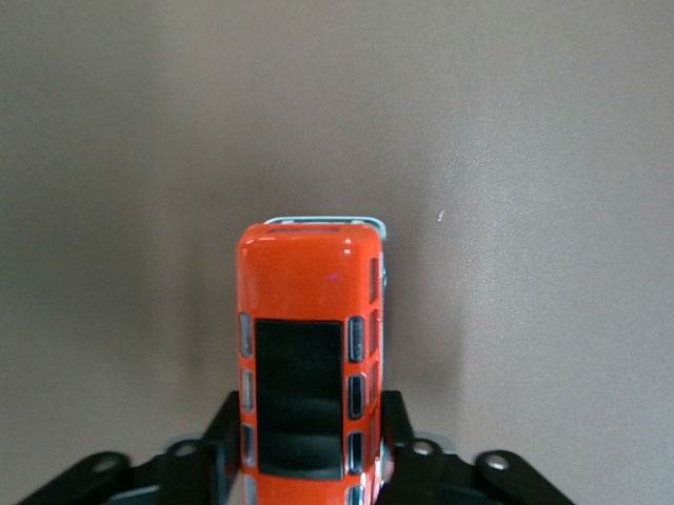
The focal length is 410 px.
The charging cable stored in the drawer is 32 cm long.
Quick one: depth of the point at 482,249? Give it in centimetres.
Approx. 16.4 centimeters.
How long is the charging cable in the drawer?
The charging cable in the drawer is 32 cm long.
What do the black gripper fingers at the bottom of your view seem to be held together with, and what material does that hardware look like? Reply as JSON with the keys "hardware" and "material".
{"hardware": "screws", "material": "metal"}
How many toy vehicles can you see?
Just one
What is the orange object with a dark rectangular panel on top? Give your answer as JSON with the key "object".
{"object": "toy bus"}
